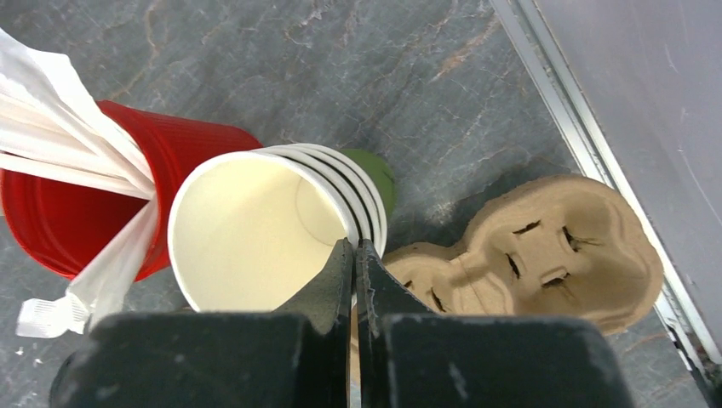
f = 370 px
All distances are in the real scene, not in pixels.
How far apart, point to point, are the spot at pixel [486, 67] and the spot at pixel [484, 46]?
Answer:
1.7 cm
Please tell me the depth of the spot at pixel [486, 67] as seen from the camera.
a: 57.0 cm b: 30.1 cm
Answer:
b
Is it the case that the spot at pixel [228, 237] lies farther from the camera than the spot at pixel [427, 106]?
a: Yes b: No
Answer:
b
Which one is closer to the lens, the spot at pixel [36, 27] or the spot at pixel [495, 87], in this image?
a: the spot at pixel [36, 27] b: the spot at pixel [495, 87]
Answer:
b
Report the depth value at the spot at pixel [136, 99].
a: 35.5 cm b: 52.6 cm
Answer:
a
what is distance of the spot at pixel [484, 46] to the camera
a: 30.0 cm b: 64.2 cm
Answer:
a
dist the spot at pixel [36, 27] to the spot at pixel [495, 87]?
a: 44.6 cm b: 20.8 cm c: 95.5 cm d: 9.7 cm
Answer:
a
